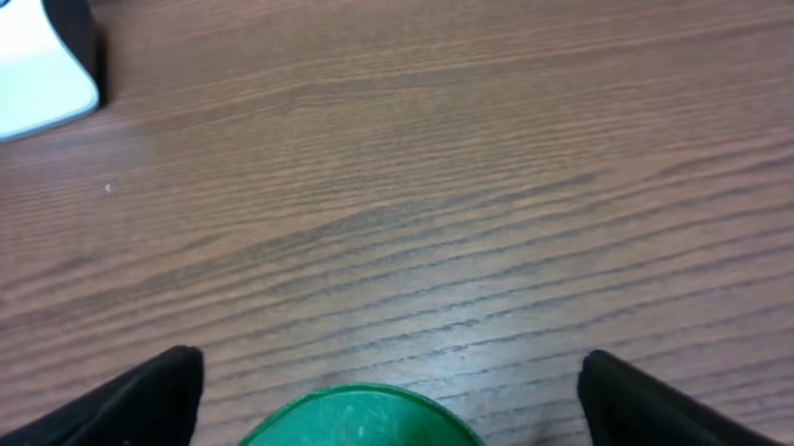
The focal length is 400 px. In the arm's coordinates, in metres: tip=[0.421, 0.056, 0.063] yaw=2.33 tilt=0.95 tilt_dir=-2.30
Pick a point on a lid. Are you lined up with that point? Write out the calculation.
Lid: pixel (349, 414)
Where the gripper would land, going straight down: (413, 401)
Gap right in the picture ≈ -0.006 m
Gap up in the picture ≈ -0.011 m
Picture right, in the arm's axes = (cos(yaw), sin(yaw)) = (cos(2.33), sin(2.33)) = (-0.688, 0.725)
Picture up, in the arm's axes = (-sin(yaw), cos(yaw)) = (-0.725, -0.688)
Move = gap right × picture right + gap up × picture up = -0.006 × (-0.688, 0.725) + (-0.011) × (-0.725, -0.688) = (0.012, 0.003) m
New position = tip + move = (0.421, 0.056) + (0.012, 0.003) = (0.433, 0.059) m
Length of the move = √(0.012² + 0.003²) = 0.012 m
Lined up (within 0.02 m)? 0.012 < 0.02, so yes
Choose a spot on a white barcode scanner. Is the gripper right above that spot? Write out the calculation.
White barcode scanner: pixel (47, 31)
Where the gripper would land, going straight down: (413, 401)
Gap right in the picture ≈ -0.207 m
Gap up in the picture ≈ 0.193 m
Picture right, in the arm's axes = (cos(yaw), sin(yaw)) = (cos(2.33), sin(2.33)) = (-0.688, 0.725)
Picture up, in the arm's axes = (-sin(yaw), cos(yaw)) = (-0.725, -0.688)
Move = gap right × picture right + gap up × picture up = -0.207 × (-0.688, 0.725) + 0.193 × (-0.725, -0.688) = (0.002, -0.283) m
New position = tip + move = (0.421, 0.056) + (0.002, -0.283) = (0.423, -0.227) m
Length of the move = √(0.002² + (-0.283)²) = 0.283 m
Lined up (within 0.02 m)? 0.283 ≥ 0.02, so no
